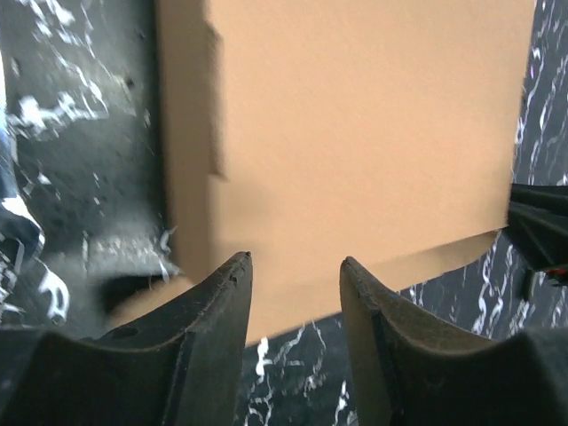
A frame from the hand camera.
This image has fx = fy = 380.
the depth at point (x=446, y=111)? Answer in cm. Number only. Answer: 24.1
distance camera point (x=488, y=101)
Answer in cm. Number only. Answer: 26.6
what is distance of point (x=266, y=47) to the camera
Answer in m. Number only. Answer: 0.173
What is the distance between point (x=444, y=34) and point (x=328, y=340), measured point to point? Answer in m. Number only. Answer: 0.238
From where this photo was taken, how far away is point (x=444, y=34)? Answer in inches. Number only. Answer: 8.8
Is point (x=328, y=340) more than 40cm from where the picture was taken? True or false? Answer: False.
